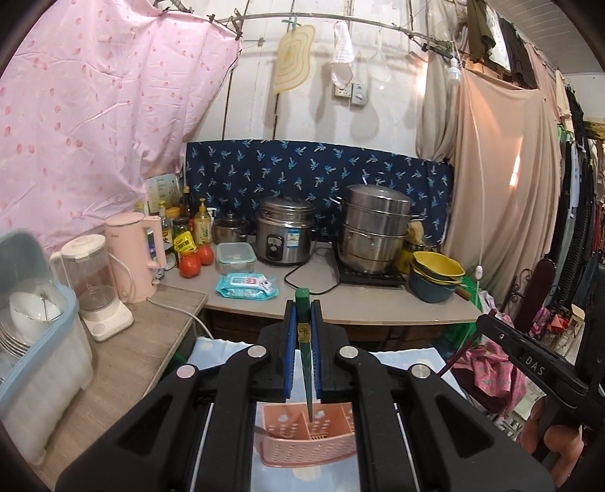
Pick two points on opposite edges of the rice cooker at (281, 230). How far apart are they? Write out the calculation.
Physical size ≈ 22.5 cm
Endpoints: (256, 229), (311, 233)
Apparent size = √((311 − 256)² + (233 − 229)²) = 55 px
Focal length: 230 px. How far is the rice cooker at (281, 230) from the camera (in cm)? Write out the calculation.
Depth = focal length × physical size ÷ apparent size = 230 × 22.5 ÷ 55 = 94.1 cm
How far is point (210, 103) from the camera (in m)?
1.022
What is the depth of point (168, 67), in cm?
63.6
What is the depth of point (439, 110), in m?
0.935
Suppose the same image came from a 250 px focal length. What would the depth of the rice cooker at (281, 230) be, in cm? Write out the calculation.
Depth = focal length × physical size ÷ apparent size = 250 × 22.5 ÷ 55 = 102.3 cm
